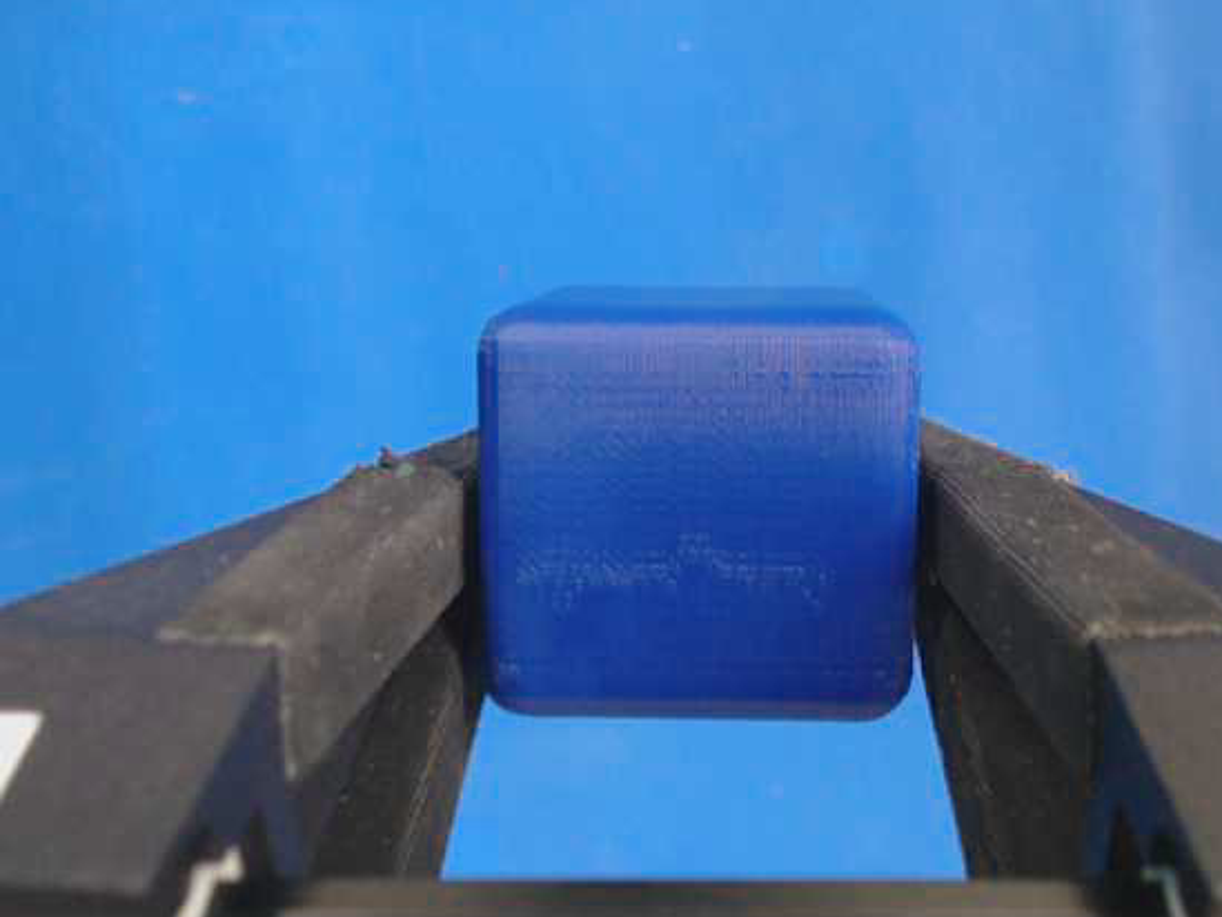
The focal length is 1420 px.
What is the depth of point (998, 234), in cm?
37.9
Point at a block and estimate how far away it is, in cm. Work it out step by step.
Location: (695, 504)
Edges: (480, 501), (916, 506)
Size in the image = sqrt((916 - 480)^2 + (506 - 501)^2) = 436 px
Physical size: about 4.1 cm
Depth = focal length * physical size / size in the image = 1420 * 4.1 / 436 = 13.4 cm
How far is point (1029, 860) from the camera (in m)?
0.120
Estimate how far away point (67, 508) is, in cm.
38.8
